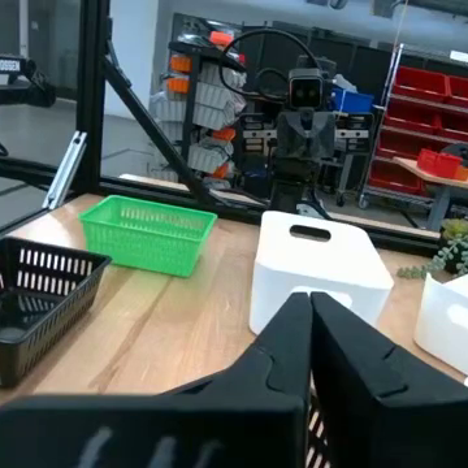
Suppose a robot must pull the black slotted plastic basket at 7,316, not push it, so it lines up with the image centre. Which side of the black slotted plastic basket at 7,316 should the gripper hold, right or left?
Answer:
right
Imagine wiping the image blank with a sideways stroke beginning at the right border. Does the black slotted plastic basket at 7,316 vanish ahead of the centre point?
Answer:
no
